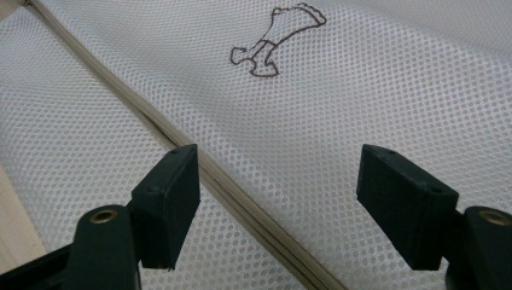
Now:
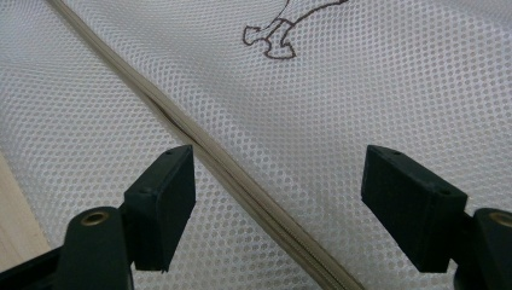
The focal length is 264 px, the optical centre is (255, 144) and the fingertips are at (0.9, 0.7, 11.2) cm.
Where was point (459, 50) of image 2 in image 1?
[424, 67]
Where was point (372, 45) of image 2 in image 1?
[348, 63]
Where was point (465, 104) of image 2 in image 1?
[431, 115]
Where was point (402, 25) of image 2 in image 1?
[374, 46]
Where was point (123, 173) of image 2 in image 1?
[119, 184]
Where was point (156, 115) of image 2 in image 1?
[150, 130]
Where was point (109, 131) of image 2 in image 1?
[105, 145]
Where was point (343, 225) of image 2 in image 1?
[322, 227]
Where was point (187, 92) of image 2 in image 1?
[179, 108]
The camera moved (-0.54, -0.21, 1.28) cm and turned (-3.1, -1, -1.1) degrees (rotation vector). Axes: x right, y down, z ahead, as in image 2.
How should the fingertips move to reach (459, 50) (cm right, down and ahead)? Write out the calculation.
Match in image 1: (424, 67)
Lens distortion: small
Corrected for the turn = (424, 67) rotated by (3.1, 1, 1.1) degrees = (435, 54)
Shift in x = 435 − 459 = -24 px
Pixels from centre = 435 − 255 = 180 px
Depth = (focal length × move right − pixels from centre × move ahead) / shift = (264 × (-0.54) − 180 × 1.28) / (-24) = (-142.56 − 230.4) / (-24) = -372.96 / (-24) = 15.5 cm
Right of the camera = (x − centre x) × depth / focal length = (459 − 255) × 15.5 / 264 = 12.0 cm
Down from the camera = (y − centre y) × depth / focal length = (50 − 144) × 15.5 / 264 = -5.5 cm
From the fingertips = (right, down, depth) − fingertips = (12.0, -5.5, 15.5) − (0.9, 0.7, 11.2) = (11.1, -6.2, 4.3) cm
Between the fingers? no
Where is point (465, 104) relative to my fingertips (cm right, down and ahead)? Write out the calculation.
Match in image 1: (431, 115)
Lens distortion: small
Corrected for the turn = (431, 115) rotated by (3.1, 1, 1.1) degrees = (440, 104)
Shift in x = 440 − 465 = -25 px
Pixels from centre = 440 − 255 = 185 px
Depth = (focal length × move right − pixels from centre × move ahead) / shift = (264 × (-0.54) − 185 × 1.28) / (-25) = (-142.56 − 236.8) / (-25) = -379.36 / (-25) = 15.2 cm
Right of the camera ≈ 12.3 cm
Down from the camera ≈ -2.3 cm
From the fingertips = (right, down, depth) − fingertips = (12.3, -2.3, 15.2) − (0.9, 0.7, 11.2) = (11.4, -3.0, 4.0) cm
Between the fingers? no
